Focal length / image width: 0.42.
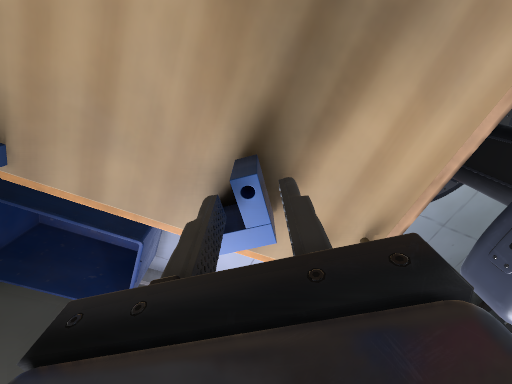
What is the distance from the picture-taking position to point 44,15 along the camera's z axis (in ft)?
0.45

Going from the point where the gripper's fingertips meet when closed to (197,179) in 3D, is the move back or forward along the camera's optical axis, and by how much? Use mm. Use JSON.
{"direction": "forward", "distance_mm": 28}

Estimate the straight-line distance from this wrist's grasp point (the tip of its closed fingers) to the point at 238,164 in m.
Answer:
0.03

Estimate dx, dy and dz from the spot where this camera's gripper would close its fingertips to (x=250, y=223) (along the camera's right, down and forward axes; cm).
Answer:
(-0.1, 1.7, -0.1)

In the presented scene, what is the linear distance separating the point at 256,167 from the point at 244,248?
0.06 m

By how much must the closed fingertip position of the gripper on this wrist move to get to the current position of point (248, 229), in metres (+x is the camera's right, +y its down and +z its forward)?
(-0.002, 0.021, 0.001)

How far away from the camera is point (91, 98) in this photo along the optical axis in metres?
0.16

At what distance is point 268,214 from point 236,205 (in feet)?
0.15

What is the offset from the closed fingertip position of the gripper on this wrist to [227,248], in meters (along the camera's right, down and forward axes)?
(-0.018, 0.036, 0.009)

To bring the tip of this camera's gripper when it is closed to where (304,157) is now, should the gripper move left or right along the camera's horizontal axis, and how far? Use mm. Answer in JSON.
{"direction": "right", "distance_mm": 41}

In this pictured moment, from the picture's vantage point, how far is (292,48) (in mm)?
143

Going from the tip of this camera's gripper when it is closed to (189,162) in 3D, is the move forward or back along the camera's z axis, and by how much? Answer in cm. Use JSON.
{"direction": "forward", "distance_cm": 2.2}

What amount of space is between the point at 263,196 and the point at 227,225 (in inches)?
1.57

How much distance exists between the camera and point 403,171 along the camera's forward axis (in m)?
0.18

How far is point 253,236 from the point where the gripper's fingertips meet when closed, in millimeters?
27

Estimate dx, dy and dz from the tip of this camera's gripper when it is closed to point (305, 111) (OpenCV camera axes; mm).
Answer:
(38, -62, 4)

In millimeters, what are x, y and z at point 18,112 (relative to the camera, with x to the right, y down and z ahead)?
(-169, -57, 161)

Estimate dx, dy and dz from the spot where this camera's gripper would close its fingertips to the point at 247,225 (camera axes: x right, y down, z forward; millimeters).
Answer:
(-3, 18, 0)

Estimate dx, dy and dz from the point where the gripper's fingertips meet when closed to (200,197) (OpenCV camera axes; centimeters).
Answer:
(-4.4, 0.0, 3.5)

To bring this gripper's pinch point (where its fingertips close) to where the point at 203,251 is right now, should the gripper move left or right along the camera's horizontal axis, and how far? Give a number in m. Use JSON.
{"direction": "left", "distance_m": 0.021}
